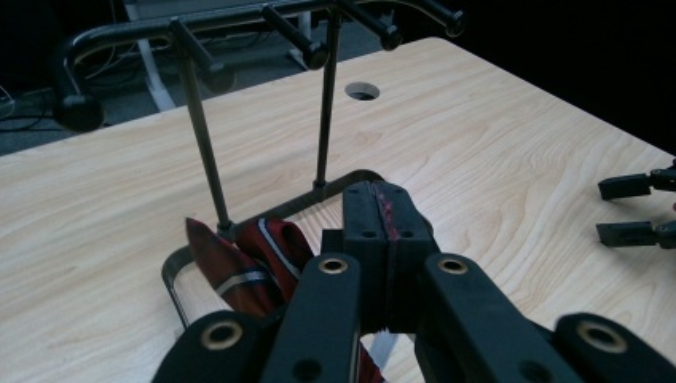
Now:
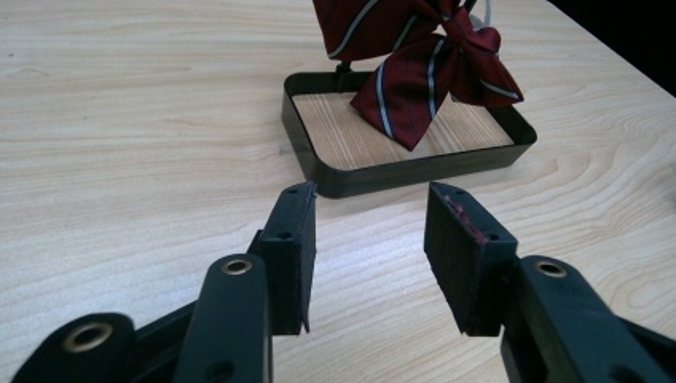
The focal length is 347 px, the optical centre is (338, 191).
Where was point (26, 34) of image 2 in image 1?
out of view
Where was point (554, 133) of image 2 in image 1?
[462, 198]
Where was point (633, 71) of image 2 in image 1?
[533, 89]
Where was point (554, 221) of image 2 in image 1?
hidden
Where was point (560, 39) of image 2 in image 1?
[458, 78]
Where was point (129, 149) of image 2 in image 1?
out of view
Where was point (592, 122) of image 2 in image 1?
[499, 168]
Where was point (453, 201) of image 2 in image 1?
on the gripper
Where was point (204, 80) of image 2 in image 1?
[91, 276]
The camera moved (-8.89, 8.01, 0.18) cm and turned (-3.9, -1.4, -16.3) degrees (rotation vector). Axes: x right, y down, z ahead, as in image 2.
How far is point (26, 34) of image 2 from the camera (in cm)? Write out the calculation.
In image 1: out of view, so can't triangulate
Depth by eye ≈ 25.5 cm
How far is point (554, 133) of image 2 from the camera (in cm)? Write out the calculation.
In image 1: (462, 198)
Lens distortion: small
Corrected for the turn = (462, 198) rotated by (3.9, 1.4, 16.3) degrees = (468, 211)
Shift in x = 468 - 554 = -86 px
Pixels from centre = 468 - 338 = 130 px
Depth = (focal length · move right - pixels from centre · move ahead) / shift = (347 · (-8.89) - 130 · 0.18) / (-86) = (-3084.83 - 23.4) / (-86) = -3108.23 / (-86) = 36.1 cm
